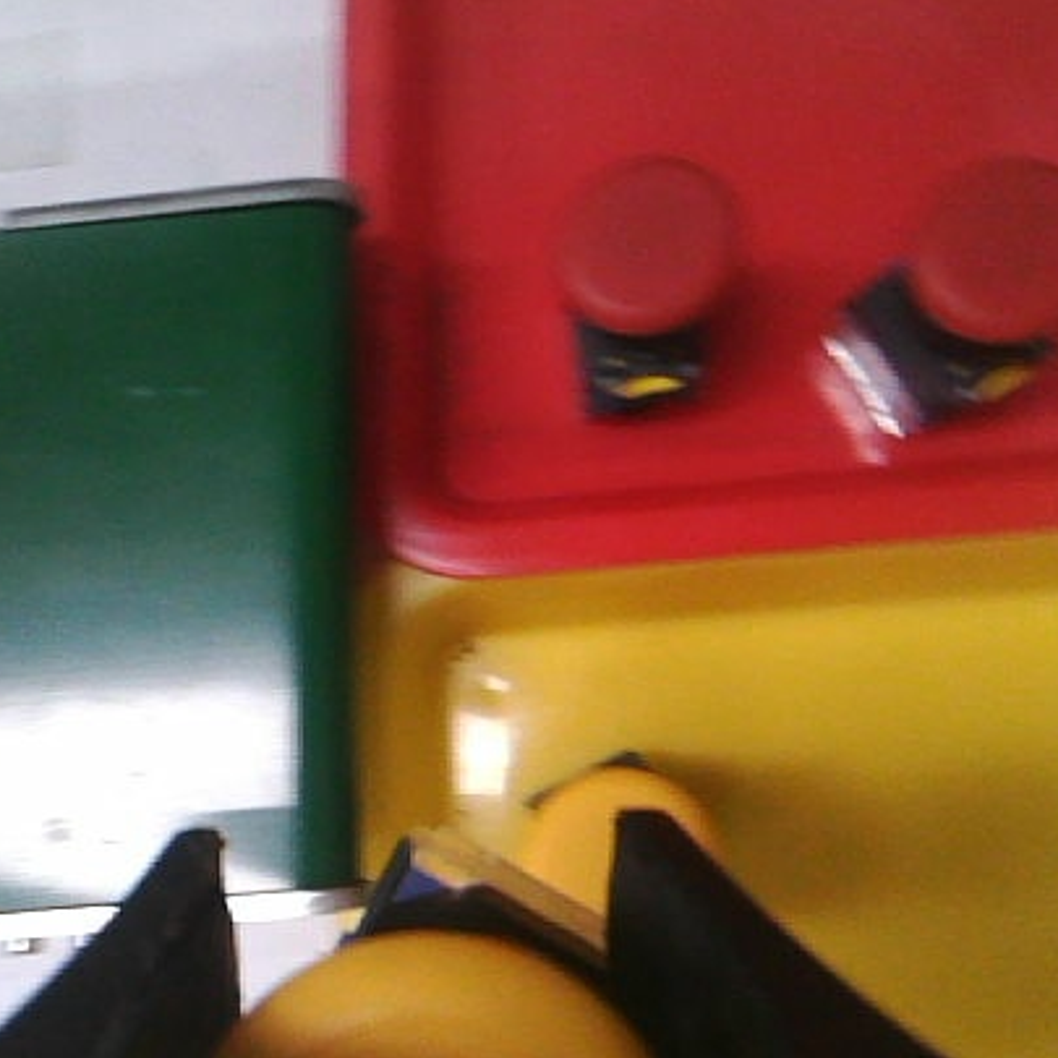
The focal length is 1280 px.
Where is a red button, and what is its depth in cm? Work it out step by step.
Position in the image: (646, 246)
Edges: (560, 248), (735, 248)
Apparent size = 735 - 560 = 175 px
True size ≈ 3.5 cm
Distance = focal length · true size / apparent size = 1280 · 3.5 / 175 = 25.6 cm
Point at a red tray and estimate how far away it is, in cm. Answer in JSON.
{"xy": [826, 92], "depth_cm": 34.0}
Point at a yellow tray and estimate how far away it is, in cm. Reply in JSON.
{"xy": [967, 756], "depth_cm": 31.2}
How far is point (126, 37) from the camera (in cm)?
36.7
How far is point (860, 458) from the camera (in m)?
0.321
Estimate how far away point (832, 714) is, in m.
0.316
